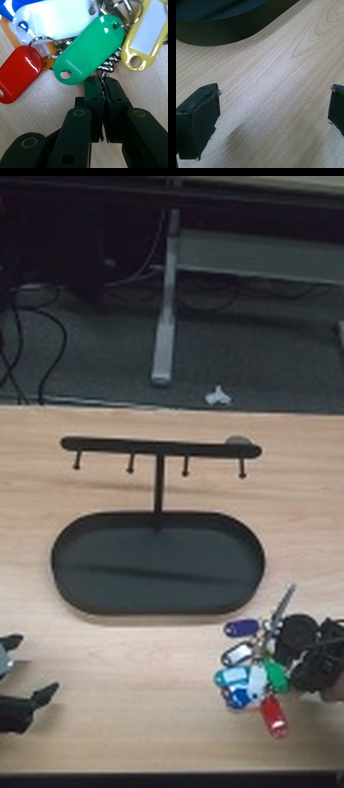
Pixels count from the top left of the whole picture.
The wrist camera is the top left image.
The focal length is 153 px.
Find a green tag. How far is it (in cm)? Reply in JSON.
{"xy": [89, 49], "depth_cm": 9.0}
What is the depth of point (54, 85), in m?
0.11
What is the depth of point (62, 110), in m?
0.11
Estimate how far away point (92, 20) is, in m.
0.09
